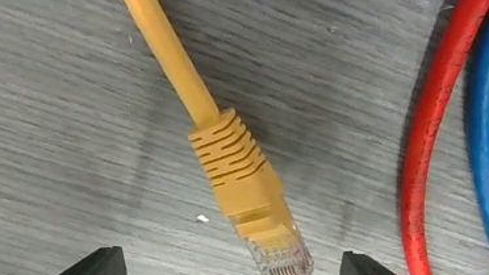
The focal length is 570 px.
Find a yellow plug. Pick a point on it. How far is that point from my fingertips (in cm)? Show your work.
Where the fingertips would meet: pixel (228, 259), depth ≈ 14.9 cm
Yellow plug: pixel (246, 184), depth ≈ 12.5 cm
Ahead = object depth − fingertip depth = 12.5 − 14.9 = -2.4 cm
Right of the fingertips ≈ 0.5 cm
Down from the fingertips ≈ -1.9 cm
Distance = √(ahead² + right² + down²) = √((-2.4)² + 0.5² + (-1.9)²) = 3.1 cm
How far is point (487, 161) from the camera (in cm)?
13.1
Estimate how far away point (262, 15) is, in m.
0.115
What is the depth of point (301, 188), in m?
0.145
